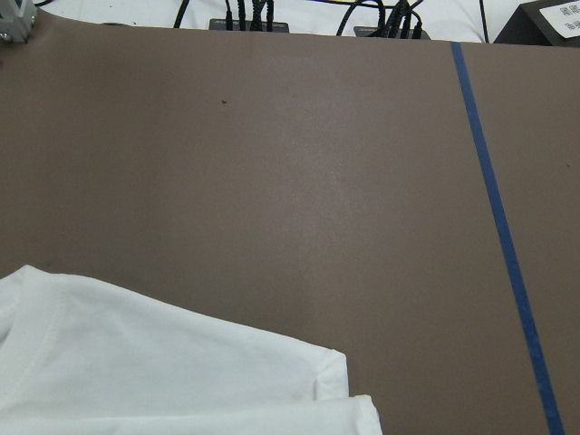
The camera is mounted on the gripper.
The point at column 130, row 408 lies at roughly 9.5 inches from the camera.
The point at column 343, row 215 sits 12.2 inches from the camera.
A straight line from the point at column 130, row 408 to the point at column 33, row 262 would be 4.5 inches long.
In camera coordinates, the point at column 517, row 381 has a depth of 10.9 inches.
